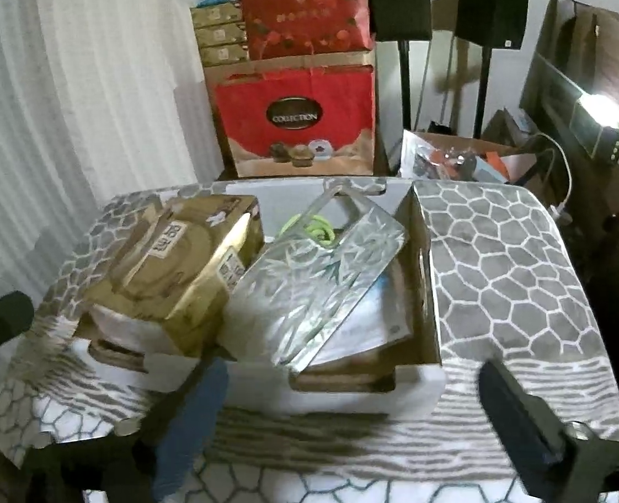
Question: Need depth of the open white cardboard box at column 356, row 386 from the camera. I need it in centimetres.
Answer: 16.2 cm

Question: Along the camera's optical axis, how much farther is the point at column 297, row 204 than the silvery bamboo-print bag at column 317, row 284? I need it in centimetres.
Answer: 6.2 cm

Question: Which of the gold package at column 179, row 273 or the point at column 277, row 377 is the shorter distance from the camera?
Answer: the point at column 277, row 377

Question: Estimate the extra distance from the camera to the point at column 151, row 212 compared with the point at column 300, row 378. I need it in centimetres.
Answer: 12.6 cm

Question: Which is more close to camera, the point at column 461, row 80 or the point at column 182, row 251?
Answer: the point at column 182, row 251

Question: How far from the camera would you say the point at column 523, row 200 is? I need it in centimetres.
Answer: 33.7 cm

